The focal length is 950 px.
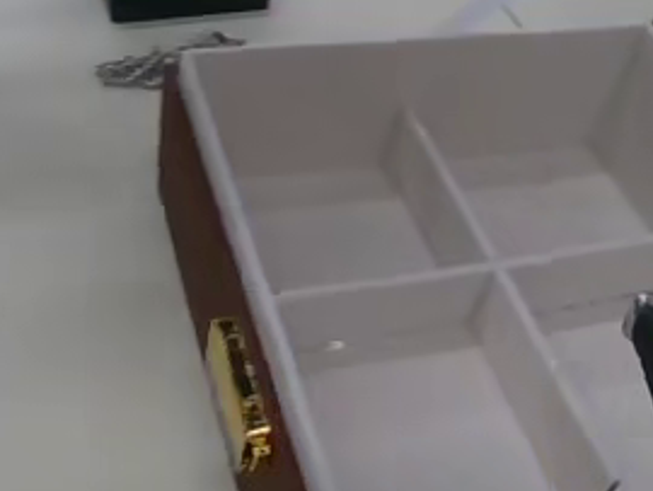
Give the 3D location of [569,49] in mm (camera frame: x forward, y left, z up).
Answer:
(321, -80, 65)

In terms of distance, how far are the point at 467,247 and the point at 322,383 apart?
0.204 ft

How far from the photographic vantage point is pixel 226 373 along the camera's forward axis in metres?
0.22

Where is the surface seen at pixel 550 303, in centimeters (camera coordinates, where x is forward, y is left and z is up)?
(29.4, -6.7, -1.8)

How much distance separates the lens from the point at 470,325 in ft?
0.94

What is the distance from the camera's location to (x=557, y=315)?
29.6 centimetres

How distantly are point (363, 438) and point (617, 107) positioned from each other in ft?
0.51

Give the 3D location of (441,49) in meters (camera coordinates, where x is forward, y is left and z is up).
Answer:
(0.305, -0.036, 0.062)

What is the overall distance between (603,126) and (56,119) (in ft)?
0.64

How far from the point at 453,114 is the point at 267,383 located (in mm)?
143

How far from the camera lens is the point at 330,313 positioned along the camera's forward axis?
0.27 metres

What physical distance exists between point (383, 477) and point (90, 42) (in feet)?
0.70

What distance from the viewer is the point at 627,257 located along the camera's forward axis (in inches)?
11.62

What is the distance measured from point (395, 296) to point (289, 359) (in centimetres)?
6.9

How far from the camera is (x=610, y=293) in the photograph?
301mm

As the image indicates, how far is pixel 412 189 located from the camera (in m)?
0.32

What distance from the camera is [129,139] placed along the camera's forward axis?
33.3 centimetres

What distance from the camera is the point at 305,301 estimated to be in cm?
25.7
